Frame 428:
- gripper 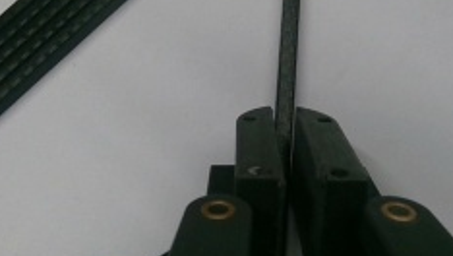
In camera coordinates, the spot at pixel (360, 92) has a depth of 12.3 cm.
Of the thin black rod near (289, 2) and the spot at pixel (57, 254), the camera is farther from the thin black rod near (289, 2).
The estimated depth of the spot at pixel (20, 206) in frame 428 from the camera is 12.1 cm.
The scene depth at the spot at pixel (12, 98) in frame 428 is 13.4 cm.
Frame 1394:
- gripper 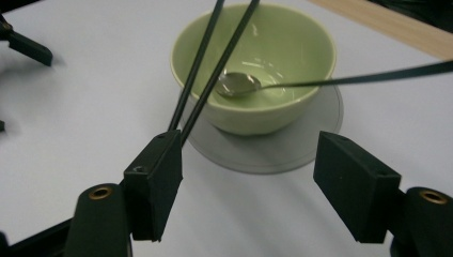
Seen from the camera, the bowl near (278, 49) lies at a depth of 21.9 cm.
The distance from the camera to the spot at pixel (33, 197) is 19.2 cm.
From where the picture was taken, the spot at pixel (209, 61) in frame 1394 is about 22.1 cm away.
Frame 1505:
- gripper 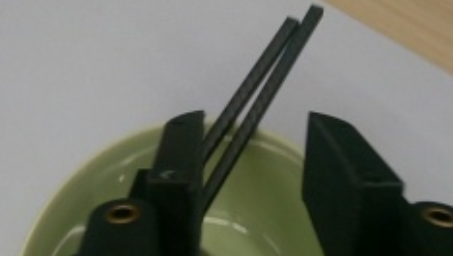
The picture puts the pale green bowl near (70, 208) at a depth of 16.4 cm.
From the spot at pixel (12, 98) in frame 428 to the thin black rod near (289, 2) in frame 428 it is 9.3 cm.
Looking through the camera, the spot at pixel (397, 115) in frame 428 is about 11.9 cm away.
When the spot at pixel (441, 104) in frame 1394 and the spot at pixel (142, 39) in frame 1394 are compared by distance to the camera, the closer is the spot at pixel (441, 104) in frame 1394.
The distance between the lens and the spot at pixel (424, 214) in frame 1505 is 6.9 cm.
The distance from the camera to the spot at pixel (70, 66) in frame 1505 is 28.0 cm.
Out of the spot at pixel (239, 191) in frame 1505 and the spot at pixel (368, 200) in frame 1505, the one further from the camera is the spot at pixel (239, 191) in frame 1505.
